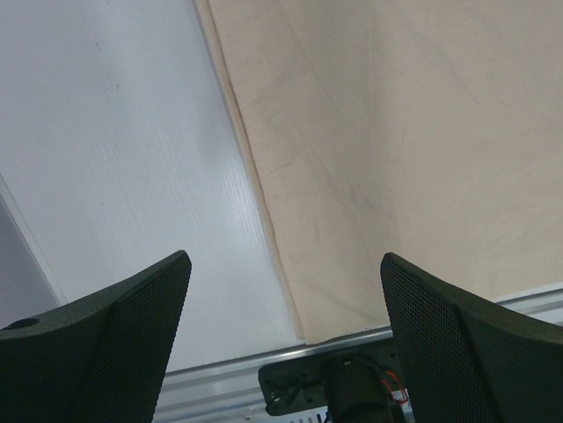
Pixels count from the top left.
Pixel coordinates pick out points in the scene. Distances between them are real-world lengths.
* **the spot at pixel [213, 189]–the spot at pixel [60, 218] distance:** 14 cm
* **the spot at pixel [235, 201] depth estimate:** 31 cm
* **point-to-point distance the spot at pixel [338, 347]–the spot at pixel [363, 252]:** 12 cm
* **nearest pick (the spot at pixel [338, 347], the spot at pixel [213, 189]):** the spot at pixel [213, 189]
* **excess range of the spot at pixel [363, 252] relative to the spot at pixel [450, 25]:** 7 cm
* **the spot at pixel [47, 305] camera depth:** 33 cm
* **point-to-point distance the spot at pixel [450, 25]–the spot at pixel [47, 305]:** 44 cm
